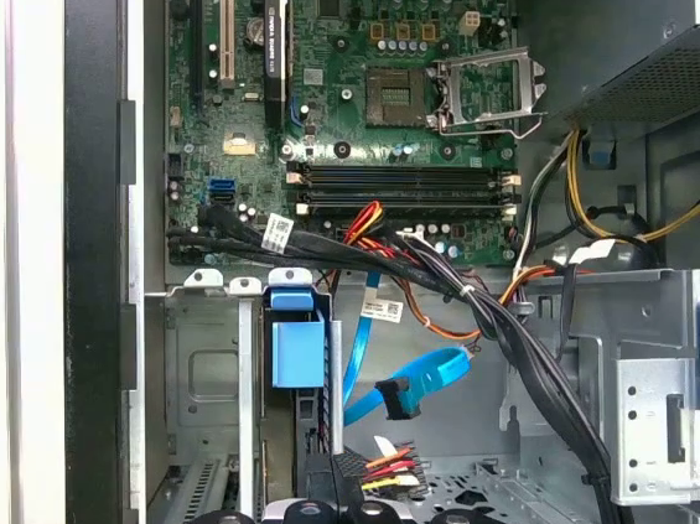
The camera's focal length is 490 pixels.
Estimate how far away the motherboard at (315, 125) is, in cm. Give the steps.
Actual size ~ 22.4 cm
Edges: (169, 125), (496, 125)
Size in the image = 496 - 169 = 327 px
Distance = focal length * actual size / size in the image = 490 * 22.4 / 327 = 33.6 cm
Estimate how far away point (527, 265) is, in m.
0.358
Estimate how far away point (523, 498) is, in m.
0.307
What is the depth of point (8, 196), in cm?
34.5
